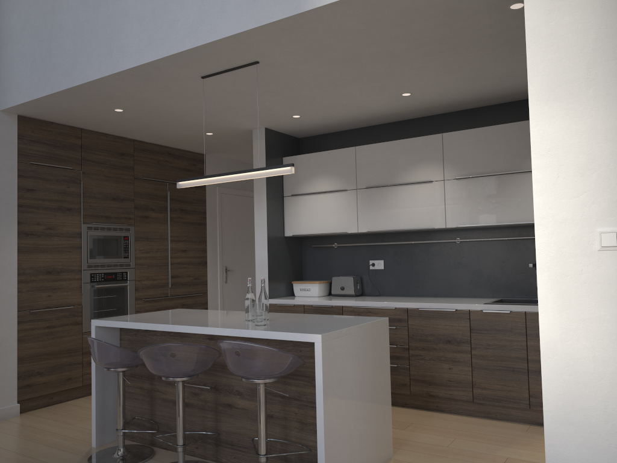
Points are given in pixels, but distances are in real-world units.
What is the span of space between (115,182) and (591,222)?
4.45 meters

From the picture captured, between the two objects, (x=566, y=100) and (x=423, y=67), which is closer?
(x=566, y=100)

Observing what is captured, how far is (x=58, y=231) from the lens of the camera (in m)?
4.75

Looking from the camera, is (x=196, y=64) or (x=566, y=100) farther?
(x=196, y=64)

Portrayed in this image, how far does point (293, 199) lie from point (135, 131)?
1.66 metres

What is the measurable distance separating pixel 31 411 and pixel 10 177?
1968 mm

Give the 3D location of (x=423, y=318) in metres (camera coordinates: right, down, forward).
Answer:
(0.91, 0.69, 4.24)

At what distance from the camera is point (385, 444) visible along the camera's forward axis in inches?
126

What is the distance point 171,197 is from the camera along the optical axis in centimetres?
590

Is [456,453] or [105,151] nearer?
[456,453]

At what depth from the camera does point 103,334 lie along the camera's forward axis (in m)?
3.67

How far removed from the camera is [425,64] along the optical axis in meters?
3.57

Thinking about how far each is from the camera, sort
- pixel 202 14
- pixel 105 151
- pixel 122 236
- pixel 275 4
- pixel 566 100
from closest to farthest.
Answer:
pixel 566 100
pixel 275 4
pixel 202 14
pixel 105 151
pixel 122 236

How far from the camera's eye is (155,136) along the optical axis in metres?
5.41

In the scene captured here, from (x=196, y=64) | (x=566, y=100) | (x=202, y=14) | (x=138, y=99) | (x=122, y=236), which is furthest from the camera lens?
(x=122, y=236)

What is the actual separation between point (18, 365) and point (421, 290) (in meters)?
3.50

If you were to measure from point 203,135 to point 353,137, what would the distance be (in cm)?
152

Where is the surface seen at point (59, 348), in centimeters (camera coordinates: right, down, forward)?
(-219, 103, 472)

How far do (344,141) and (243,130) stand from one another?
3.30 ft

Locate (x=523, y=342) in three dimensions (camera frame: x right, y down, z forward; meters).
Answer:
(1.54, 0.80, 3.82)

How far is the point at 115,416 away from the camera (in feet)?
12.2

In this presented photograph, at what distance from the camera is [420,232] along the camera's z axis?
193 inches

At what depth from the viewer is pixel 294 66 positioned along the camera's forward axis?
353 centimetres
